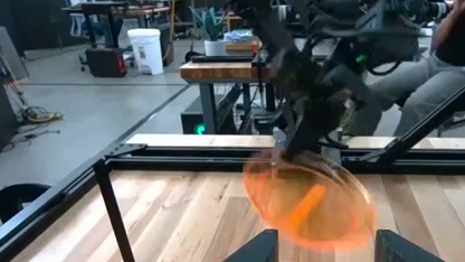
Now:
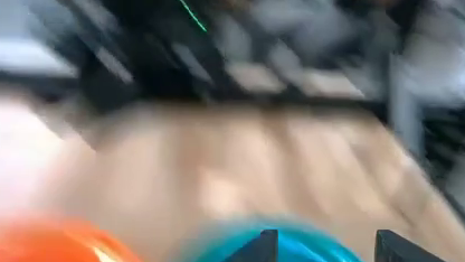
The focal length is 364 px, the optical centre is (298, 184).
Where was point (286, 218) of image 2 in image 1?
out of view
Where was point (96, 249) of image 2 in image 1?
out of view
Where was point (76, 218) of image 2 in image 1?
out of view
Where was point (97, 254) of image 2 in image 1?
out of view
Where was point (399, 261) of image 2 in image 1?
on the gripper
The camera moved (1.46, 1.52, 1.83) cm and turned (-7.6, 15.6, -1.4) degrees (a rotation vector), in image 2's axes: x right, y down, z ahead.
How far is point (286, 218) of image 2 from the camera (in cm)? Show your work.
Same point in image 1: out of view, so can't triangulate
Depth by eye ≈ 43.0 cm
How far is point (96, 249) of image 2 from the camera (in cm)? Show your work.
Same point in image 1: out of view, so can't triangulate
Depth by eye ≈ 27.2 cm
